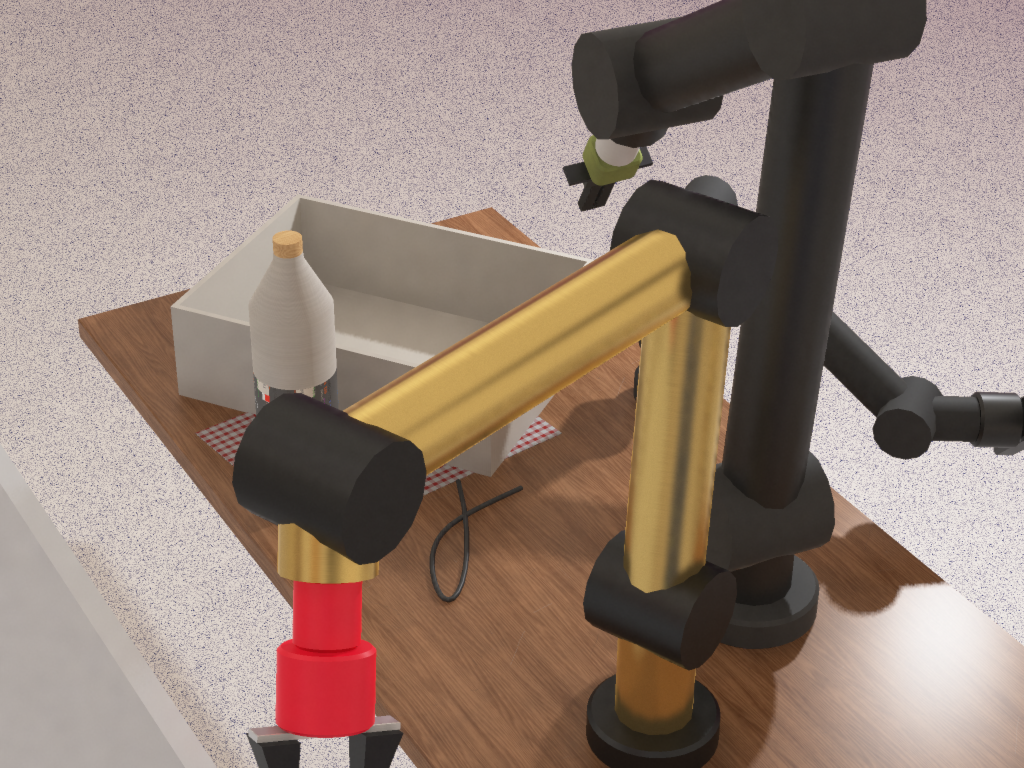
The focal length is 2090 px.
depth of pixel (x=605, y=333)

1.60 m from the camera.

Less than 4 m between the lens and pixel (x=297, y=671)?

Yes.

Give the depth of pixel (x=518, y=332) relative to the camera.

Around 1.57 m.

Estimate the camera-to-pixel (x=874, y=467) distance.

Around 3.48 m.

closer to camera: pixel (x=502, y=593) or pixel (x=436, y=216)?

Should be pixel (x=502, y=593).

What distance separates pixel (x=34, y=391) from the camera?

Approximately 3.65 m.

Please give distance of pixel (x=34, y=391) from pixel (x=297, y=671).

It's about 2.28 m.

